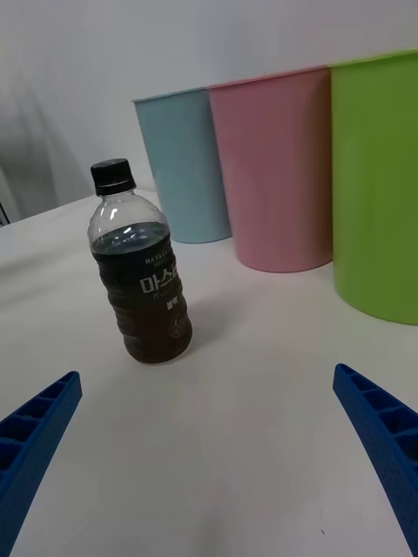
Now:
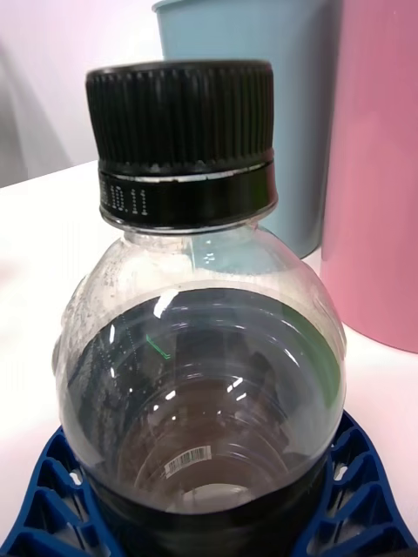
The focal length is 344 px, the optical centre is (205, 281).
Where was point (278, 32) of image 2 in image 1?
[191, 111]
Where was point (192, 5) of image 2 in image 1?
[148, 101]
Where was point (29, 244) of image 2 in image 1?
[64, 242]
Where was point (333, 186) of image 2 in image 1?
[224, 186]
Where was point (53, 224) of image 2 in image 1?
[80, 230]
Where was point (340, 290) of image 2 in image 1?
[237, 244]
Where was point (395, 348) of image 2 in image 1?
[265, 272]
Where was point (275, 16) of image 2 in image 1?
[188, 104]
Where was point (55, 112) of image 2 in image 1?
[80, 153]
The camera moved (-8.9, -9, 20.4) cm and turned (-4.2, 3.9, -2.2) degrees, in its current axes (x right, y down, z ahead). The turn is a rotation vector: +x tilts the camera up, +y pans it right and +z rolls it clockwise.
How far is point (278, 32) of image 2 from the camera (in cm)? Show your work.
In image 1: (191, 111)
Lens distortion: too large to triangulate
Depth: about 22.8 cm
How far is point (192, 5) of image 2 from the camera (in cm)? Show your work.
In image 1: (148, 101)
Lens distortion: too large to triangulate
Depth: about 23.1 cm
